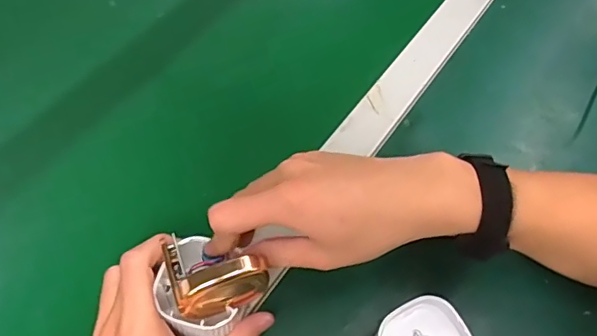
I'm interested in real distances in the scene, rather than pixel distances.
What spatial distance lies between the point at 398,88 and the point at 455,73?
0.214 ft

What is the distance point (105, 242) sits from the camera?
46.8 centimetres

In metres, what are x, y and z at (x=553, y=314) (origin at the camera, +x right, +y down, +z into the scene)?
(0.193, 0.110, 0.389)

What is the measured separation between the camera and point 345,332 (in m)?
0.395

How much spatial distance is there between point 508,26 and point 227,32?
30.3 cm

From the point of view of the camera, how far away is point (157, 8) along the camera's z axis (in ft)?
1.822

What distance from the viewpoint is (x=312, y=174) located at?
31.5 cm

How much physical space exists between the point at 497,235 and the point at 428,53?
0.785 ft

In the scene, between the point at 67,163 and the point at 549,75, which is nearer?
the point at 67,163

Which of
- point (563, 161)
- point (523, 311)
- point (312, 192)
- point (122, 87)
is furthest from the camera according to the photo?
point (122, 87)

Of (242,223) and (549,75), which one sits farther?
(549,75)

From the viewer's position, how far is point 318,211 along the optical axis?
11.98 inches

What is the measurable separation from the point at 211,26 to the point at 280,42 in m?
0.075

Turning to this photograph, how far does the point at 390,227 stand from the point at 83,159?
295mm

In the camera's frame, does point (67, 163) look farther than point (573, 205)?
Yes

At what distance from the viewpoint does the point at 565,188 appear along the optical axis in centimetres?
33.4

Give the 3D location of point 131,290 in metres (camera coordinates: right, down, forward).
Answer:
(-0.096, 0.070, 0.318)

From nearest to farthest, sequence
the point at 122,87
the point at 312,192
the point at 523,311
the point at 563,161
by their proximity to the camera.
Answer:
the point at 312,192, the point at 523,311, the point at 563,161, the point at 122,87

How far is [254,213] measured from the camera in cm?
30.5

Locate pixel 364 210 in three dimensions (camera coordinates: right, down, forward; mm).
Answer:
(40, 24, 308)

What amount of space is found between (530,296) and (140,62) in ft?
1.326

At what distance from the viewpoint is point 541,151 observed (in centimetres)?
46.1

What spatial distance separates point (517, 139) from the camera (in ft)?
1.545
